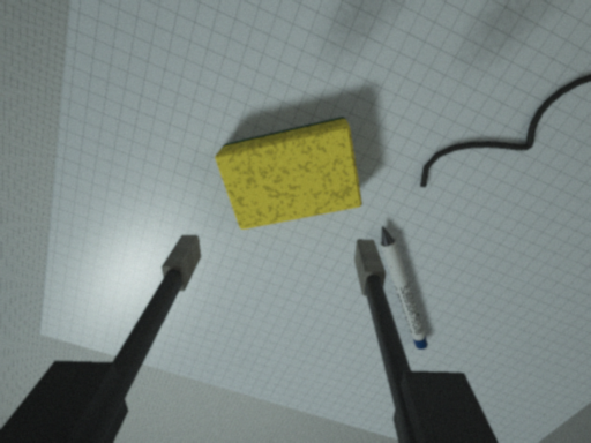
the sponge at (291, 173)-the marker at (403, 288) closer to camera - the sponge
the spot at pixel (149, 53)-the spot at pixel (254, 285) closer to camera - the spot at pixel (149, 53)
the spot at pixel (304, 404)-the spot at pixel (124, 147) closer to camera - the spot at pixel (124, 147)
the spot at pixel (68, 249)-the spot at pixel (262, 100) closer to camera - the spot at pixel (262, 100)
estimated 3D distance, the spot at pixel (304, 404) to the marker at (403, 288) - 19 cm
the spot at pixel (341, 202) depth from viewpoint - 24 cm
